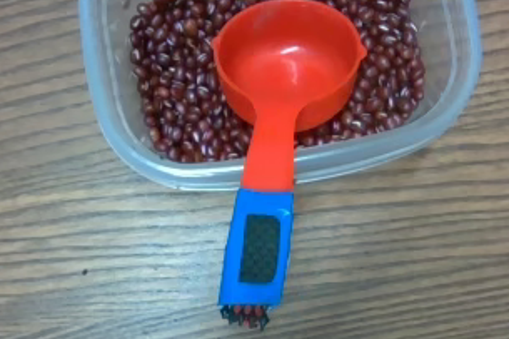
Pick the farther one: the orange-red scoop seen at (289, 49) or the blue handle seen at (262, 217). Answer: The orange-red scoop.
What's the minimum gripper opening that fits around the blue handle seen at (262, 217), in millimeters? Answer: Probably around 22 mm.
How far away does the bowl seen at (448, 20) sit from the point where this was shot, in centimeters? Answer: About 22.8 cm.
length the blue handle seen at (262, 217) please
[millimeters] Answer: 43 mm.
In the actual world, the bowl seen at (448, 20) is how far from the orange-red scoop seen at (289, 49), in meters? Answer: They're about 0.074 m apart.
